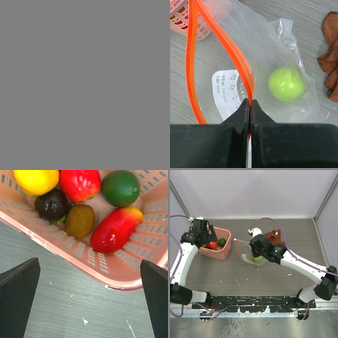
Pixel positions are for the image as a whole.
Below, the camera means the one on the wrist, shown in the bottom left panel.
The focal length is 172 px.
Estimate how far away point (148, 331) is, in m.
0.405
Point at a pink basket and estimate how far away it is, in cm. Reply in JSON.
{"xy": [157, 259], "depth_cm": 22.1}
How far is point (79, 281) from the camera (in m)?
0.390
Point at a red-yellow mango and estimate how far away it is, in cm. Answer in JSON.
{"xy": [115, 229], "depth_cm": 32.3}
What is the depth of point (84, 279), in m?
0.390
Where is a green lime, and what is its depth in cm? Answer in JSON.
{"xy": [120, 188], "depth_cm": 29.5}
